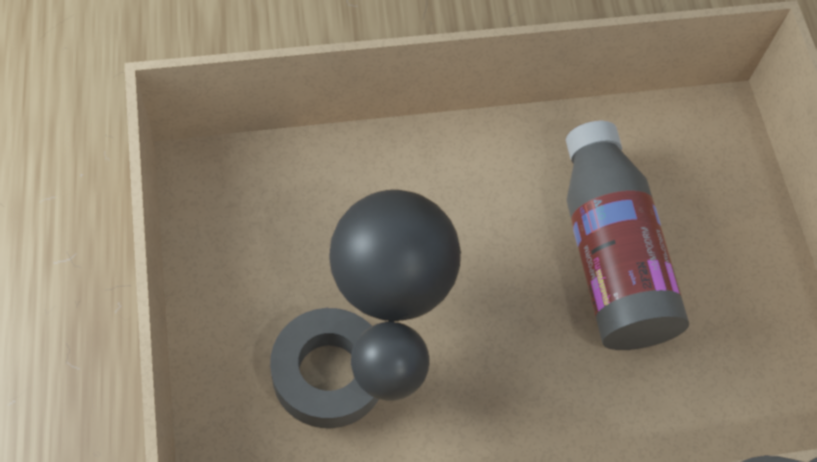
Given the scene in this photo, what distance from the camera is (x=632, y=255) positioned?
1.898ft

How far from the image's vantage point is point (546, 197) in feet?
2.115

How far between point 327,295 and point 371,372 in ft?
0.278

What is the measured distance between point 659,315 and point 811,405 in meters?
0.109

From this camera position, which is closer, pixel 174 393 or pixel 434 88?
pixel 174 393

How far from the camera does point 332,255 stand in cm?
54.2

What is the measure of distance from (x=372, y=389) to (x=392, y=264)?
0.065 metres

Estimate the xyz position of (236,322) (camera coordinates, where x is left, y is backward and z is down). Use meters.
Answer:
(0.094, -0.597, 0.050)

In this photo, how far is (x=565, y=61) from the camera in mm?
639

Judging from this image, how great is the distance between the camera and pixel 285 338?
1.886 feet

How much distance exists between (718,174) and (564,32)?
0.134m

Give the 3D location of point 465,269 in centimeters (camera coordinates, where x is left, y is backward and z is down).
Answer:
(-3.2, -62.1, 2.2)

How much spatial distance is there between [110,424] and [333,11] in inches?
11.61

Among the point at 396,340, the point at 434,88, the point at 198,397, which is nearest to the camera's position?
the point at 396,340

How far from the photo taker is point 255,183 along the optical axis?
2.091ft

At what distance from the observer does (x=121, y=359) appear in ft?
1.927

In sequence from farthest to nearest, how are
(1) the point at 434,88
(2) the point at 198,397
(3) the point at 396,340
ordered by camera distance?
(1) the point at 434,88 > (2) the point at 198,397 > (3) the point at 396,340

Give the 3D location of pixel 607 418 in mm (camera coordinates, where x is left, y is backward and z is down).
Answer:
(-106, -586, 100)

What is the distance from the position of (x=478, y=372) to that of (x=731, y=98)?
247 millimetres

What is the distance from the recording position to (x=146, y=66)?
0.583 metres

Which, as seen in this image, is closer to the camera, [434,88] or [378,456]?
[378,456]

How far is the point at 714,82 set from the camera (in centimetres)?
68.7
